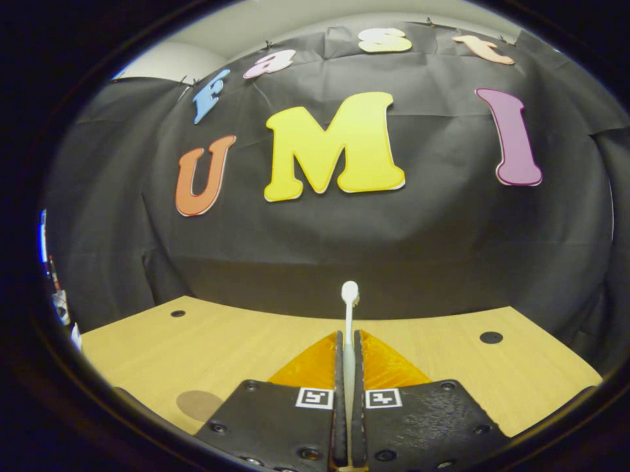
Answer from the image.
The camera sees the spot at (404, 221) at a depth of 43 cm.
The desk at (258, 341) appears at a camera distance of 43 cm.
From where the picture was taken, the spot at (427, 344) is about 33 cm away.
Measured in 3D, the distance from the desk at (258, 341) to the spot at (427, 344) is 37 cm.
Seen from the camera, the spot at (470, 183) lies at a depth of 35 cm.
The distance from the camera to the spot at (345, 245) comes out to 48 cm.
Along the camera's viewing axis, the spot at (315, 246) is 50 cm out.
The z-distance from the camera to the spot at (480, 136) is 32 cm.
